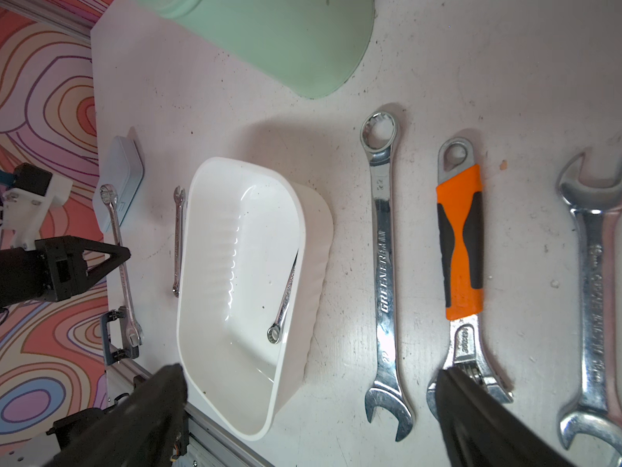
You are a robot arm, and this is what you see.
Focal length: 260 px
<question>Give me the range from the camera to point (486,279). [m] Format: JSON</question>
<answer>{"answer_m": 0.186}</answer>
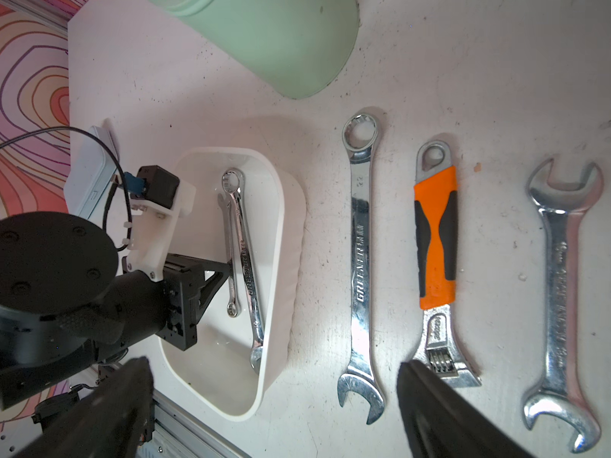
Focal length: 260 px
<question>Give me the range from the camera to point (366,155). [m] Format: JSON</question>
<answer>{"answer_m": 0.236}</answer>
